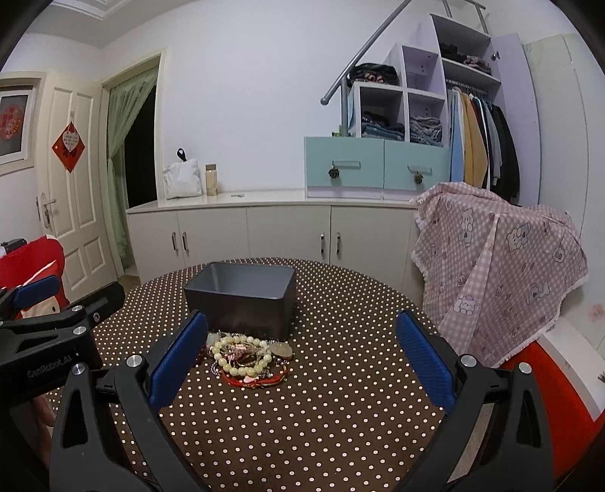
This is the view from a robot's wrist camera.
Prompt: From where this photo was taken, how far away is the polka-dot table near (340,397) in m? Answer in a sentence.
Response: That's 0.196 metres.

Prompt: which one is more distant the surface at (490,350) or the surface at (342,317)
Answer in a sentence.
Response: The surface at (490,350) is more distant.

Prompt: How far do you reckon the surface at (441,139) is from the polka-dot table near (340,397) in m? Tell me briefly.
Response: Just about 1.246 metres.

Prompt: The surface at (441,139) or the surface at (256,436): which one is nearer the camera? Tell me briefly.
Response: The surface at (256,436), I think.

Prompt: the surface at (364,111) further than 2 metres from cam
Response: no

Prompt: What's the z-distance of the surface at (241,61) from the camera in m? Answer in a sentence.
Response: That's 1.125 metres.

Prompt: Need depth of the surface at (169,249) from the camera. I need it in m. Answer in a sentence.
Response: It's roughly 1.090 metres from the lens.

